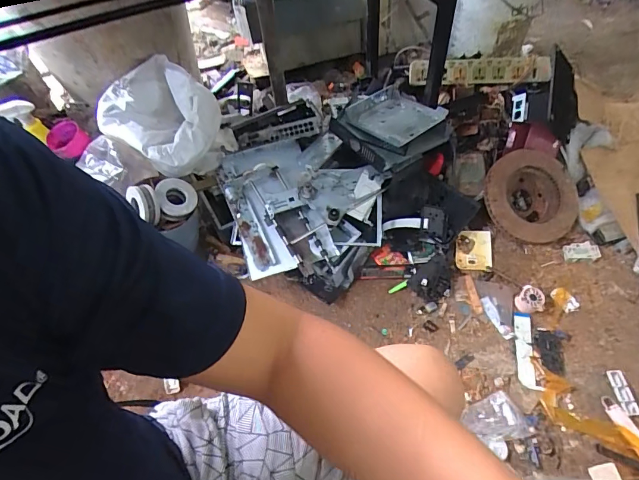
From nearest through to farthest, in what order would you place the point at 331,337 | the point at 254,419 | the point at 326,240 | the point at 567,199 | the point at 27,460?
the point at 27,460, the point at 331,337, the point at 254,419, the point at 326,240, the point at 567,199

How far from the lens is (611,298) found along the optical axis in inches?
38.47

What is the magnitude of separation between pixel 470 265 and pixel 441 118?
1.272 ft

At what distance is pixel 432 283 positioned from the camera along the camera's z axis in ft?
3.37

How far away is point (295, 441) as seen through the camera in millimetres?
417

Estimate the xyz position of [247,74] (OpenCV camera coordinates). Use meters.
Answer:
(-0.292, -0.666, 1.661)

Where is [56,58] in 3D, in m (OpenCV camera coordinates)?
(-0.721, -0.496, 1.128)

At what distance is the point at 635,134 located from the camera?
1.23 m

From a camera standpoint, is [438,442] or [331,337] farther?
[331,337]

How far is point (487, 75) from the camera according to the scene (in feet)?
3.82

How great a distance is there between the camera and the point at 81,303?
206 millimetres

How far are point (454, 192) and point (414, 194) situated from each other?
143 mm

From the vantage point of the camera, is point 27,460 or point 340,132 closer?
point 27,460

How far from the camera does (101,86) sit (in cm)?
114.2

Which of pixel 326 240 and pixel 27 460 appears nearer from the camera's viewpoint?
pixel 27 460

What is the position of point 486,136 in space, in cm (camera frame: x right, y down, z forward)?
(45.9, -28.5, 113.0)

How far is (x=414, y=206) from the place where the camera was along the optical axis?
1.04 metres

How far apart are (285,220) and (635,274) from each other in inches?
34.23

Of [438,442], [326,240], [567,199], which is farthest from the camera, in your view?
[567,199]

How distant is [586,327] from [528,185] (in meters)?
0.39

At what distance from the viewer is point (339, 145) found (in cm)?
108.4

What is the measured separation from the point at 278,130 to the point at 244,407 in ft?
3.19

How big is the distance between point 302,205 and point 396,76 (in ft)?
2.26
